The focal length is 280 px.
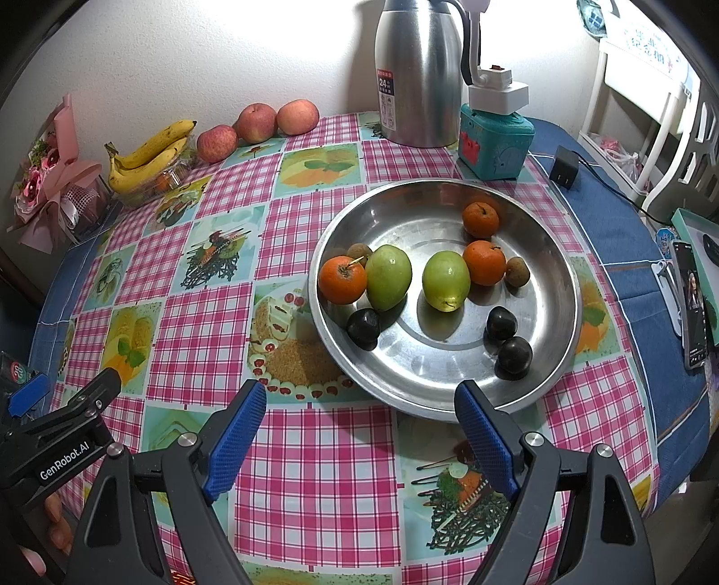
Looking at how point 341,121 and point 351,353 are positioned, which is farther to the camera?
point 341,121

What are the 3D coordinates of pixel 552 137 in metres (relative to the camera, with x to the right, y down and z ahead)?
(0.386, -0.342, 0.366)

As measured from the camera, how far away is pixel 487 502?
144 millimetres

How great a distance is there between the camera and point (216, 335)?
242 millimetres

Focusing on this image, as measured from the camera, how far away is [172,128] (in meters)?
0.341

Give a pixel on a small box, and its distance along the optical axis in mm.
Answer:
(494,144), 249 mm

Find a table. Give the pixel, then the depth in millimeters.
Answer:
[315,473], 174 millimeters

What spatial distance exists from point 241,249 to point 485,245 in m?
0.254

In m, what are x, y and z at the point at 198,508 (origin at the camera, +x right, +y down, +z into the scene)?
(-0.037, 0.046, 0.043)

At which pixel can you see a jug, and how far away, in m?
(418, 77), 0.256 m

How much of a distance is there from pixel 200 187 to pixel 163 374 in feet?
1.019

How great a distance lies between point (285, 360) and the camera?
223 mm

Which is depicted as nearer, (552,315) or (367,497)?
(367,497)

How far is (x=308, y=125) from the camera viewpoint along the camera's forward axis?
0.393m

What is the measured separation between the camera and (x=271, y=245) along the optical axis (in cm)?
28.5

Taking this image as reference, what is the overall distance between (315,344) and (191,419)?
0.139 metres

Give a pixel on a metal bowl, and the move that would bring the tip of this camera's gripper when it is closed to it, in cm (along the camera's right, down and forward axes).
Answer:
[557,311], offset (17.4, -3.5, 6.7)

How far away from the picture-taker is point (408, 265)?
21.5cm

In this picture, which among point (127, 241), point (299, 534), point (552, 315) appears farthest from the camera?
point (127, 241)

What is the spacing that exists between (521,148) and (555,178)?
0.314ft

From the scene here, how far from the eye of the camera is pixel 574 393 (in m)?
0.174
